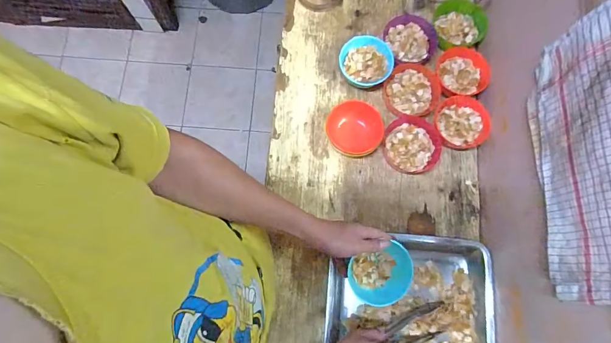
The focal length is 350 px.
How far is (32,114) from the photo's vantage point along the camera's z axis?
8.56 inches

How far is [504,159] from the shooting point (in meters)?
0.665

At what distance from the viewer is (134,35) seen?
1.617m

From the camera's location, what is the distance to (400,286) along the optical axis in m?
0.605

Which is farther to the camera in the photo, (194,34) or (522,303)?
(194,34)

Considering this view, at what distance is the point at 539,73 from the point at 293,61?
47.0 centimetres

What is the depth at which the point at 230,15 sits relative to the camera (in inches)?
65.58

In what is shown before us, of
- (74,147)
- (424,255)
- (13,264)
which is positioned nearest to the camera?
(13,264)

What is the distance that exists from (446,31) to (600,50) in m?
0.385

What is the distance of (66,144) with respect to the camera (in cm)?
24.6

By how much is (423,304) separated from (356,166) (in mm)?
296

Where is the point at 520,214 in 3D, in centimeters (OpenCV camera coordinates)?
(37.6, 7.5, 61.4)

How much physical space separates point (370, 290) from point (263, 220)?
0.815ft

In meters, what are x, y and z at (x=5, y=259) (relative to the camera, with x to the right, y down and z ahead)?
(-0.139, 0.041, 0.162)

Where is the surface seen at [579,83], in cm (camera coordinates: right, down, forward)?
(36.3, -11.7, 46.5)

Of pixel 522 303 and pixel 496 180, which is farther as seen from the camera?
pixel 496 180

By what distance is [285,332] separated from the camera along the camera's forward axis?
2.159 ft

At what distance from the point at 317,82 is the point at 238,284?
0.518 metres

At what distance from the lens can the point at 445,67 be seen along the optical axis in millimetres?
758

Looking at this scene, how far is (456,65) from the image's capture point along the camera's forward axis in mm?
754

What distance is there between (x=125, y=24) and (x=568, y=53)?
66.44 inches

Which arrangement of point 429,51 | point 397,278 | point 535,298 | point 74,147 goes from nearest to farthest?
point 74,147 → point 535,298 → point 397,278 → point 429,51

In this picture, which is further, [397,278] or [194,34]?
[194,34]
